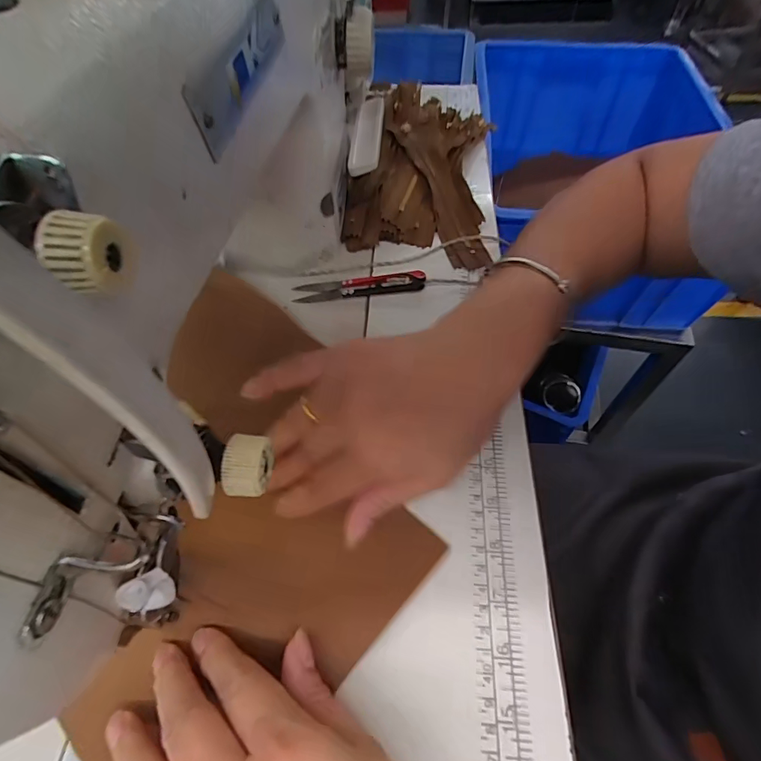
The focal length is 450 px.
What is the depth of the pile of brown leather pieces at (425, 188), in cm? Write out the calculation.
Opposite edges: (416, 83), (416, 247)
True size ~ 16.1 cm
Apparent size = 247 - 83 = 164 px
Distance = focal length * true size / apparent size = 450 * 16.1 / 164 = 44.2 cm
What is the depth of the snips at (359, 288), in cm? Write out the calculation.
Opposite edges: (294, 290), (425, 276)
True size ~ 10.8 cm
Apparent size = sqrt((425 - 294)**2 + (290 - 276)**2) = 132 px
Distance = focal length * true size / apparent size = 450 * 10.8 / 132 = 36.8 cm
